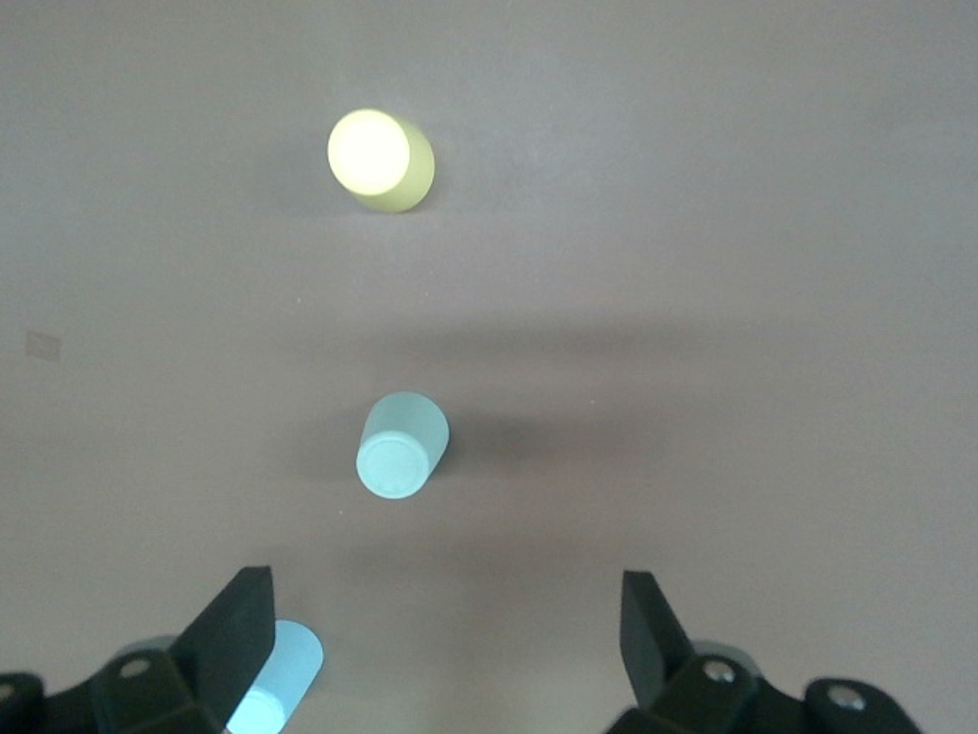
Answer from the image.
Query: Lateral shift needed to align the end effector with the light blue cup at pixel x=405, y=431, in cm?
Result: My estimate is 5.3 cm to the left.
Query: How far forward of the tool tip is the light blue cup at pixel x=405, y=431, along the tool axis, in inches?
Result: Around 11.4 in forward.
